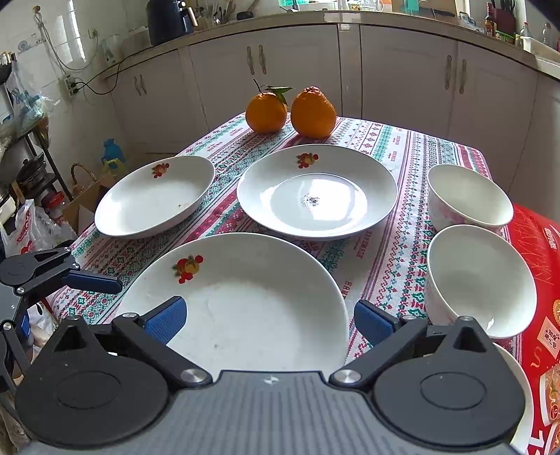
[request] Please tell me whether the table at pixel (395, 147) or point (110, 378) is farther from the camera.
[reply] The table at pixel (395, 147).
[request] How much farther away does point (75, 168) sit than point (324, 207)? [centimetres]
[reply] 101.6 centimeters.
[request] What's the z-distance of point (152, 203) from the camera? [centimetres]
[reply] 34.7 centimeters.
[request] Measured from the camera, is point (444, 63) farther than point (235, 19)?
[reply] No.
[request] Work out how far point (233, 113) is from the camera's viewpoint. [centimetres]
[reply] 122.1 centimeters.
